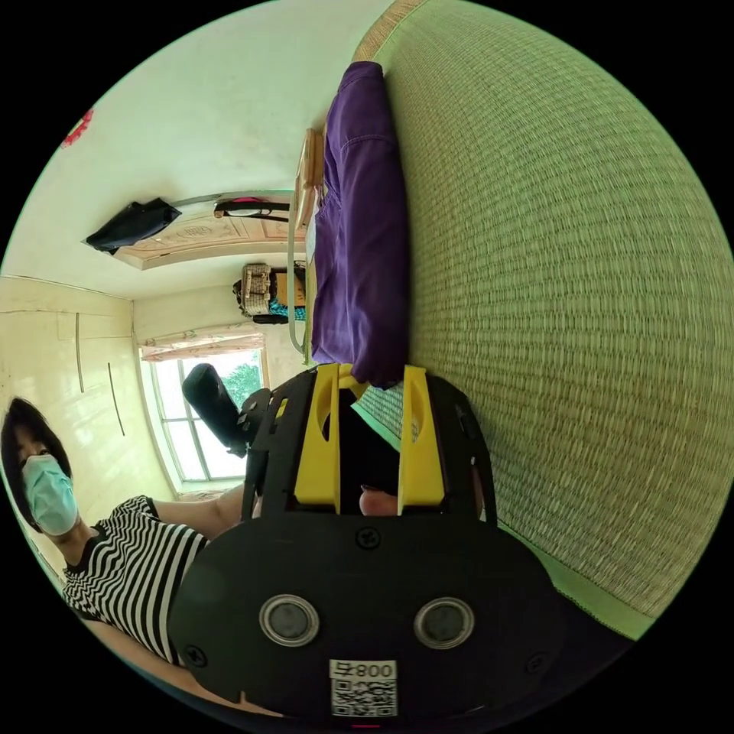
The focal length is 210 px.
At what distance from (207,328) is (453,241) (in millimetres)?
3565

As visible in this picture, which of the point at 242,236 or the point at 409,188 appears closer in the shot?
the point at 409,188

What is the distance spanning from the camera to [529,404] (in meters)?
0.10

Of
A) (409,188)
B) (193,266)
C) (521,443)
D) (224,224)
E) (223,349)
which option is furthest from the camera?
(223,349)

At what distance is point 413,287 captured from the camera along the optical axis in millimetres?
208

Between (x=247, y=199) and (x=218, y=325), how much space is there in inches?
93.64

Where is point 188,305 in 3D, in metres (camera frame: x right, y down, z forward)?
(-2.736, -1.054, 2.430)

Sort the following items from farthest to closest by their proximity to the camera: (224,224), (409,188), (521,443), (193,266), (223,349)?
(223,349)
(193,266)
(224,224)
(409,188)
(521,443)

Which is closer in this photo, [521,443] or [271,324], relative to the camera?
[521,443]

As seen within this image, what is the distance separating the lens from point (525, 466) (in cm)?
10.1

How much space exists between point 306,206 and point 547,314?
3.034 ft

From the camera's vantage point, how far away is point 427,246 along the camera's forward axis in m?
0.18

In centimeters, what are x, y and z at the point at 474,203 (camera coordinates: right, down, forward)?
(7.6, -12.6, 11.7)

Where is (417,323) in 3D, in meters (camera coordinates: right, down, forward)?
(0.045, -0.052, 0.206)

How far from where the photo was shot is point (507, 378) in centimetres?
11.5

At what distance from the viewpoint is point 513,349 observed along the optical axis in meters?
0.11

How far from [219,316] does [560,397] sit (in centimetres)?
361.6

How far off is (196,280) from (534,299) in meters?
3.39

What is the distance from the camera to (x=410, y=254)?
0.675 ft

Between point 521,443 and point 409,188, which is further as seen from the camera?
point 409,188

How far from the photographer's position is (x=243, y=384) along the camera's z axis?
3150 millimetres

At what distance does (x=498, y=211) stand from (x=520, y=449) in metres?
0.15

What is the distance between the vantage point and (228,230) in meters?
1.35
